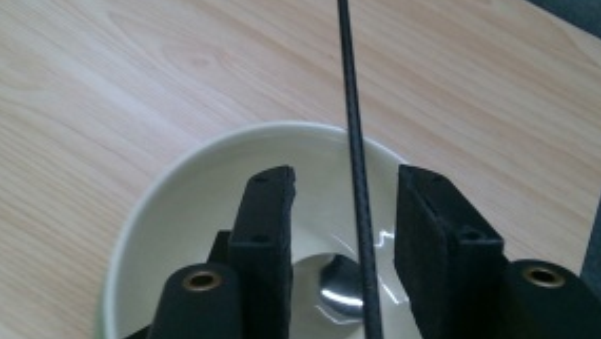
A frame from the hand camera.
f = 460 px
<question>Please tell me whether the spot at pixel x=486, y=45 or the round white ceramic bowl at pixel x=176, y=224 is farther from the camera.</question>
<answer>spot at pixel x=486, y=45</answer>
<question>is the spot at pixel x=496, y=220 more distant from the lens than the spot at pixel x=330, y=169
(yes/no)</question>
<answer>yes</answer>
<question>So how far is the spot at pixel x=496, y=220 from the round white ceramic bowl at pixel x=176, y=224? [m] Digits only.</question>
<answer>0.172</answer>
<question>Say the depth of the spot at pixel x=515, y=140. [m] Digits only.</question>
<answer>0.273</answer>
